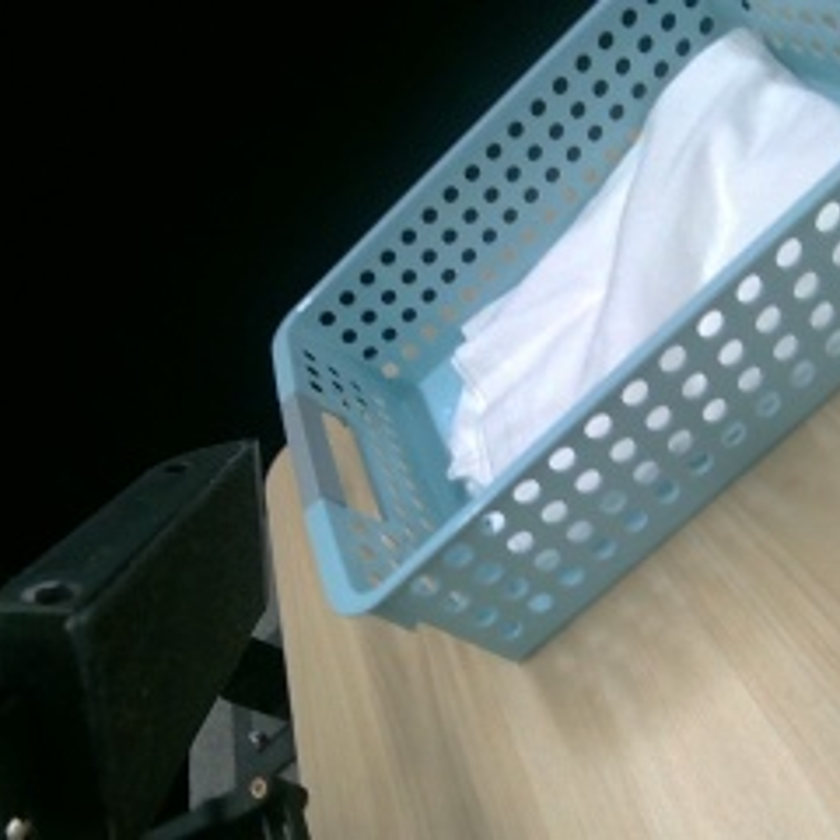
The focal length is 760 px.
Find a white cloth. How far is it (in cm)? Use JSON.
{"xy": [743, 138], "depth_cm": 33.1}
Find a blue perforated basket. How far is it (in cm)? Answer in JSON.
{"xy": [491, 565], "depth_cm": 25.5}
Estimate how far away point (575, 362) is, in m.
0.330
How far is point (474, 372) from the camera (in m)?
0.380
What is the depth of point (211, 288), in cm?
100.0
